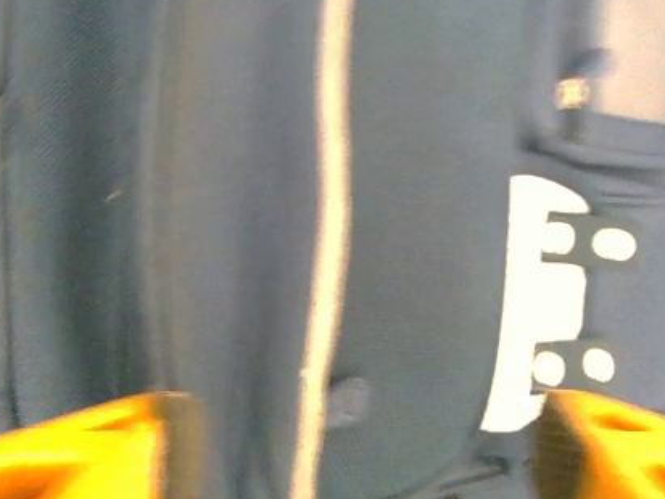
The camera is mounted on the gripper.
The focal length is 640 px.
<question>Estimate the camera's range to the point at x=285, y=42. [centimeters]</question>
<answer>16.1 centimeters</answer>
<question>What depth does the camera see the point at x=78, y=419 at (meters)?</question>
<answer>0.084 meters</answer>
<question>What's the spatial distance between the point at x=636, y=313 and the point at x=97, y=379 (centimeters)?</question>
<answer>26.0 centimeters</answer>
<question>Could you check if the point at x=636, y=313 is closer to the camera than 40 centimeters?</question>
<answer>yes</answer>
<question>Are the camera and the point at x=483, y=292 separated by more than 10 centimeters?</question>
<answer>yes</answer>
